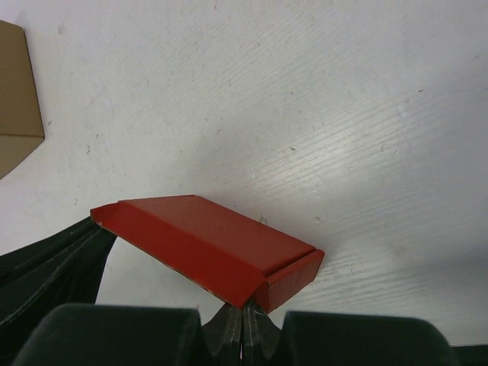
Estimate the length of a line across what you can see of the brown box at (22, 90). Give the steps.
True span ≈ 20.0 cm
Endpoints: (22, 28), (22, 160)
Span in pixels = 160 - 28 = 132 px
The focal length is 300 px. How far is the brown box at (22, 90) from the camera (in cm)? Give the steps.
Distance from the camera = focal length × true span / span in pixels = 300 × 20.0 / 132 = 45.5 cm
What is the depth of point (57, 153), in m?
0.414
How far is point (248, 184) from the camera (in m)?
0.237
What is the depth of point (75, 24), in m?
0.358
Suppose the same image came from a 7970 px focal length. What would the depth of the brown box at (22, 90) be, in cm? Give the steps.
Distance from the camera = focal length × true span / span in pixels = 7970 × 20.0 / 132 = 1207.6 cm
